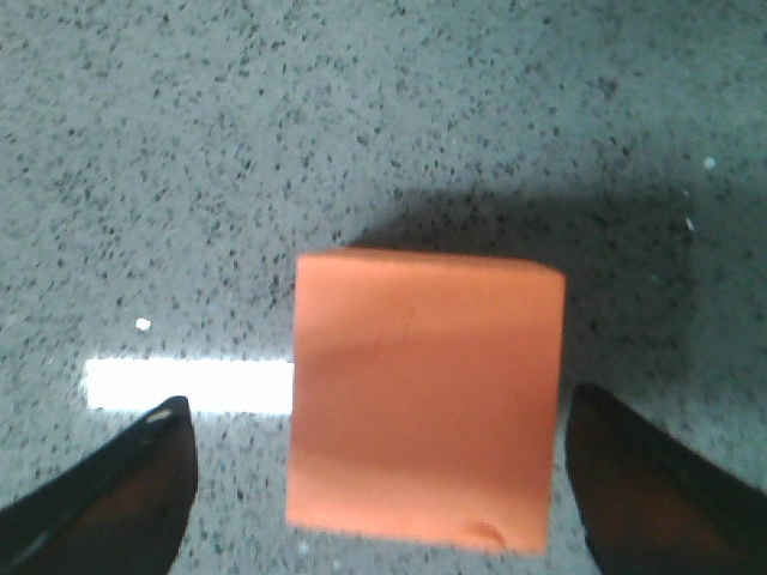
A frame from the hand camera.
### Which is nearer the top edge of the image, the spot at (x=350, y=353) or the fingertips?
The spot at (x=350, y=353) is closer to the top edge than the fingertips.

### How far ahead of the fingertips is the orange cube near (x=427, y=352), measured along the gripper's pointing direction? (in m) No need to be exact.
About 0.02 m, forward only.

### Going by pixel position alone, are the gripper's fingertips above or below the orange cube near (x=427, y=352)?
The gripper's fingertips appear below the orange cube near (x=427, y=352) in the picture.

